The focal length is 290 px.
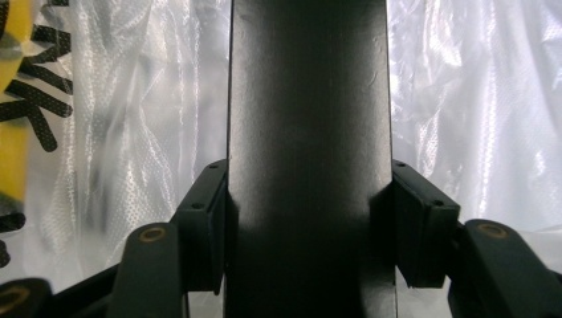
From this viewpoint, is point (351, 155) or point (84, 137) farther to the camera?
point (84, 137)

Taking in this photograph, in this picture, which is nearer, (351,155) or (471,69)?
(351,155)

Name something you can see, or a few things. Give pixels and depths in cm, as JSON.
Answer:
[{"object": "dark bar", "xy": [308, 133], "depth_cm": 8.4}]

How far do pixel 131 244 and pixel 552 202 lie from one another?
0.175 metres

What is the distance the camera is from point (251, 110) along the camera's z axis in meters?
0.085

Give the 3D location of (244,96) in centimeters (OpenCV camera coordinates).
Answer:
(-1.1, -1.9, 8.5)

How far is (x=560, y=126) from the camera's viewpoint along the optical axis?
0.428 feet

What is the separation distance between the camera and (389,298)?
7.9 centimetres

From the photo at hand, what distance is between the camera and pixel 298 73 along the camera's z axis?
8.6 cm

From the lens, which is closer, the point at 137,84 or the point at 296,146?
the point at 296,146

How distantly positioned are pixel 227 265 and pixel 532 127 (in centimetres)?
15.4

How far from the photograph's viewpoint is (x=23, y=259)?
0.098m

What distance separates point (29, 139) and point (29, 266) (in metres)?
0.045

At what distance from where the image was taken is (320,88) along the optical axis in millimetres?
85

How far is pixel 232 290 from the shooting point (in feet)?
0.258

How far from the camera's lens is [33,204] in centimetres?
10.4

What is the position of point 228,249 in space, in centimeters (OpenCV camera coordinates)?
(-1.4, 2.5, 8.0)

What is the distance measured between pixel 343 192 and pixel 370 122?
0.87 inches
